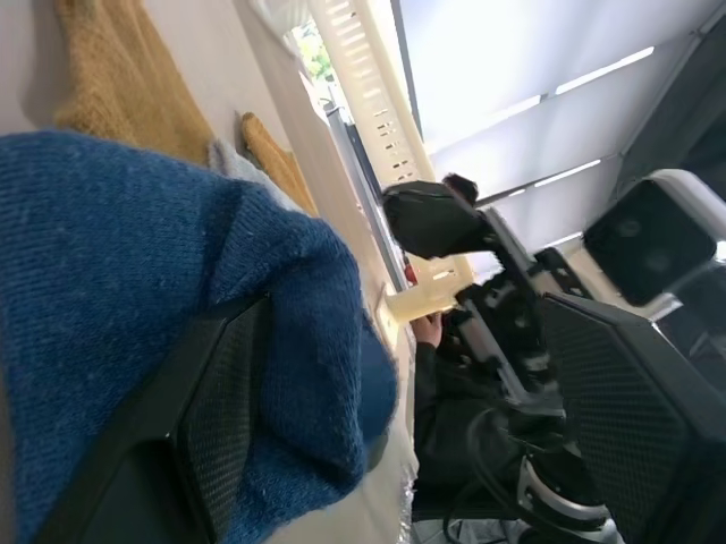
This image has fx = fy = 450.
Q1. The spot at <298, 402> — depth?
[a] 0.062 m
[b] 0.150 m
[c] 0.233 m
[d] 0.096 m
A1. [d] 0.096 m

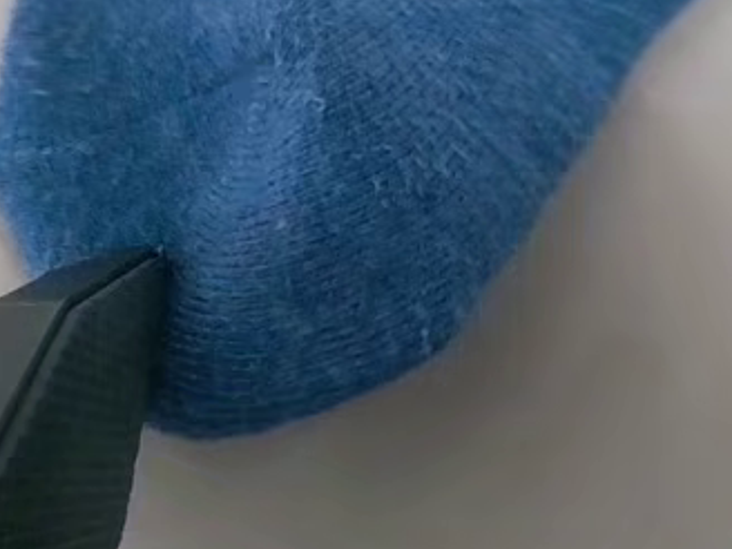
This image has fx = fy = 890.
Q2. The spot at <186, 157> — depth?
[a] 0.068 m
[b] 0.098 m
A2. [b] 0.098 m

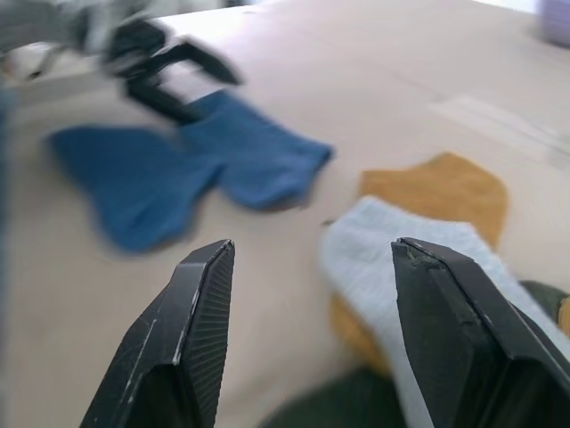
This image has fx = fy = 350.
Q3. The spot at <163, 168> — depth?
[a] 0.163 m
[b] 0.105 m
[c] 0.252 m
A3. [c] 0.252 m

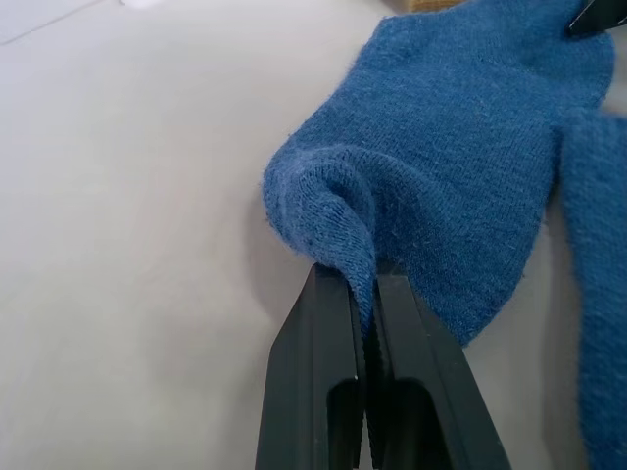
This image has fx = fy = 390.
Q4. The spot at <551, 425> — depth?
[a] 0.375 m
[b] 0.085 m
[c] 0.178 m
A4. [b] 0.085 m

